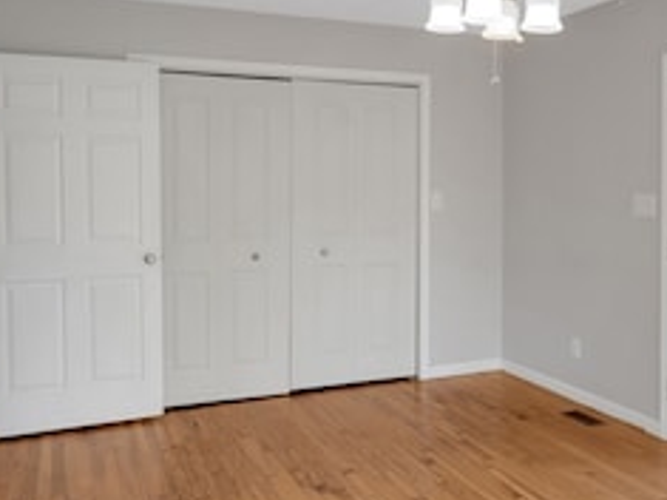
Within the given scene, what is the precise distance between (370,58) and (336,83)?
0.94 feet

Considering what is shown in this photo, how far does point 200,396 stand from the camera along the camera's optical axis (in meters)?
4.78

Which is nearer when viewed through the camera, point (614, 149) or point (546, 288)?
point (614, 149)

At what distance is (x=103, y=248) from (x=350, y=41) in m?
1.99

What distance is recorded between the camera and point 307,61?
4717 millimetres

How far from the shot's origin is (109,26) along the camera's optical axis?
435cm

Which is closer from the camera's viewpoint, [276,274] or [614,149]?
[614,149]

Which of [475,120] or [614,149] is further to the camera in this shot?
[475,120]

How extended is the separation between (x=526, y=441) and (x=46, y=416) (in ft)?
8.49

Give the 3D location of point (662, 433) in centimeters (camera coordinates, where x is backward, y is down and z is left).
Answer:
(-389, 97, -178)

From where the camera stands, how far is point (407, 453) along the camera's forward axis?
3842 mm

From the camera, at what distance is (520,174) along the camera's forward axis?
5008mm

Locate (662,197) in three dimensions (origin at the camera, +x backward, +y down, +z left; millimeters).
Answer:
(-3772, -287, -1764)

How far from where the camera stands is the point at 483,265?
5269mm

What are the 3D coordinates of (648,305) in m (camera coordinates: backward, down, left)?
(-3.95, 0.29, -1.75)

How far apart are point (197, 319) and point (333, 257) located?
94 cm

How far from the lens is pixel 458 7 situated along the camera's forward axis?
85.0 inches

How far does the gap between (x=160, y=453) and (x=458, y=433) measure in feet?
5.11

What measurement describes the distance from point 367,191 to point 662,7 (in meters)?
2.17

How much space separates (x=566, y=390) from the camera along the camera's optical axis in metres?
4.67

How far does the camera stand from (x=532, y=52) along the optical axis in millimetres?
4765
